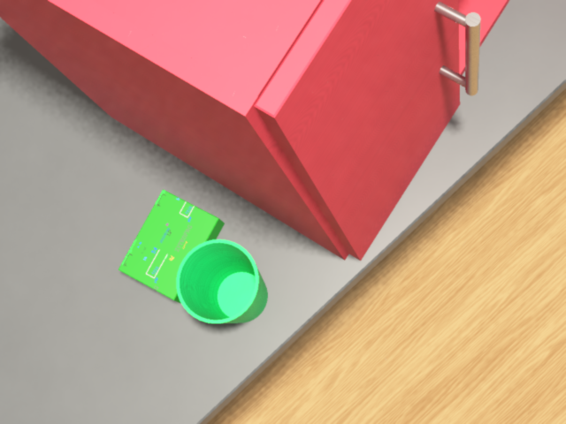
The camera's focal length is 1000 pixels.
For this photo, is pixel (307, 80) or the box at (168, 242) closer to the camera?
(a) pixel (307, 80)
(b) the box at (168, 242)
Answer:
a
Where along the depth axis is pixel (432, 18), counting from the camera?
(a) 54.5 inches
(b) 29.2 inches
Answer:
b
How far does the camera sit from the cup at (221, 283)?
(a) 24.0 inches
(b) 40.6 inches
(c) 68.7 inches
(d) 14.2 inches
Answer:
b
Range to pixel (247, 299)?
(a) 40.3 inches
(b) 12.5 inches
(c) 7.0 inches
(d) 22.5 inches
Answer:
a
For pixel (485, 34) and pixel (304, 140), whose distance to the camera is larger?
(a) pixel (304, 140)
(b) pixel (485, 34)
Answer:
b
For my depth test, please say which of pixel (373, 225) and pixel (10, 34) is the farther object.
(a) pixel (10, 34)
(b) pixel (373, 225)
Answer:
a
